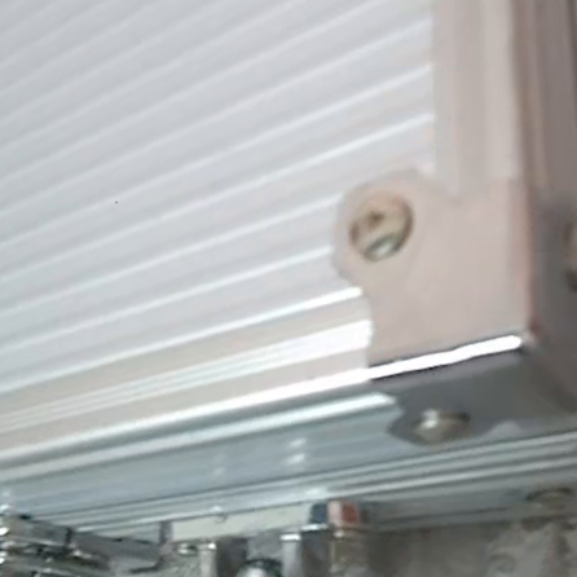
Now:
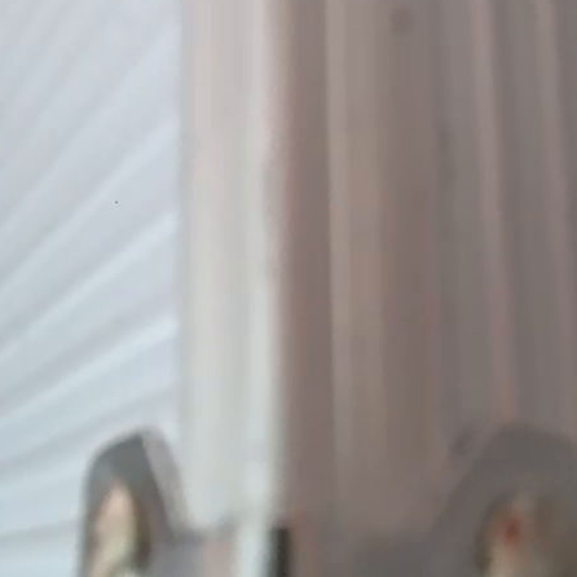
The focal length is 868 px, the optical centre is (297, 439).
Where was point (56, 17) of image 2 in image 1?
[122, 183]
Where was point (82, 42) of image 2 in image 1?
[148, 214]
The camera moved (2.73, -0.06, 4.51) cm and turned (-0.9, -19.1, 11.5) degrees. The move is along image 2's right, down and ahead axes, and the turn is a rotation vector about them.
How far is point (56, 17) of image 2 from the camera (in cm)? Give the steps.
Same point in image 1: (122, 183)
Lens distortion: small, but non-square pixels can throw off triangulation
Estimated depth ~ 6.6 cm
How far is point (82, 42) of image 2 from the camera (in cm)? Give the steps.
Same point in image 1: (148, 214)
Lens distortion: small, but non-square pixels can throw off triangulation
Estimated depth ~ 6.1 cm
